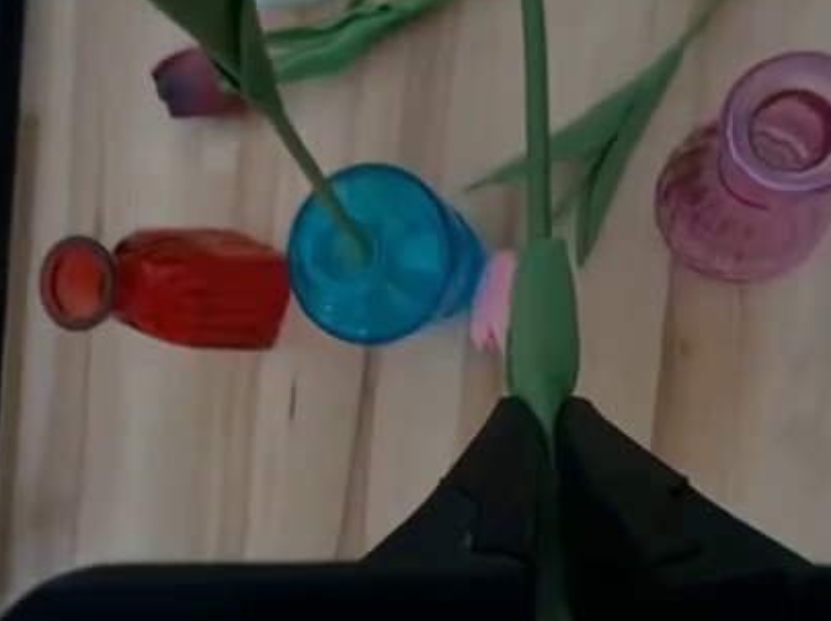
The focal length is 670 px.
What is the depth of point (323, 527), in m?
0.351
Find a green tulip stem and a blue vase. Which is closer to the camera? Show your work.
Green tulip stem: at (542, 324), depth ≈ 10.9 cm
Blue vase: at (380, 253), depth ≈ 24.4 cm
Comparison: 10.9 < 24.4
Closer to the camera: green tulip stem
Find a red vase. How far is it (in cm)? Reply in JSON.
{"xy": [179, 287], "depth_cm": 28.9}
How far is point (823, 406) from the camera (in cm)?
28.7
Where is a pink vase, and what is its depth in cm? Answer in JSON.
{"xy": [762, 160], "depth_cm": 15.9}
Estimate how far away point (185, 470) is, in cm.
37.2
